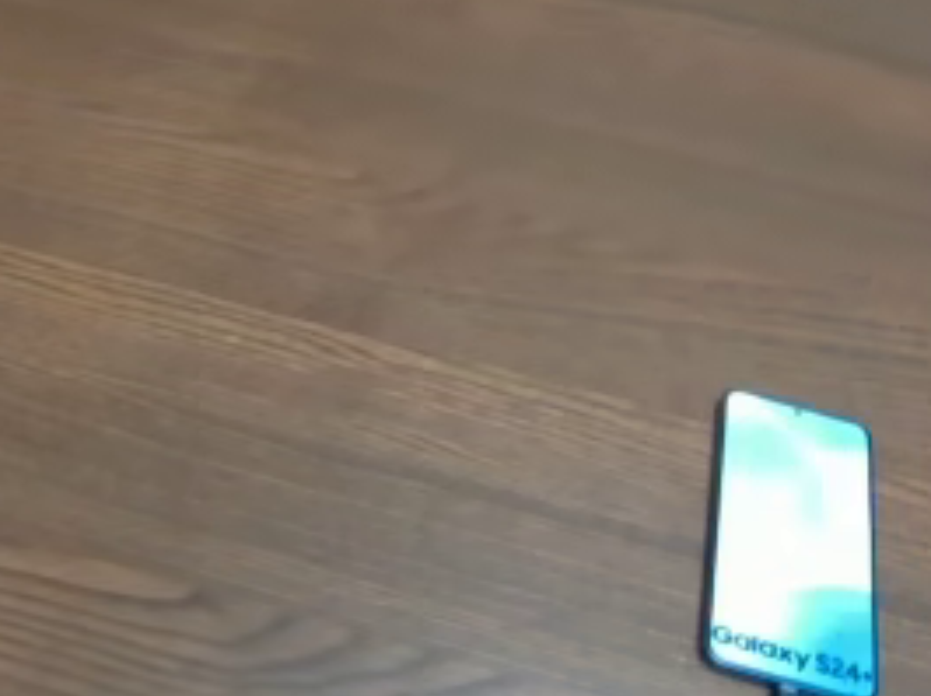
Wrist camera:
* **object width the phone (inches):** 3.1
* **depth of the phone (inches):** 20.0
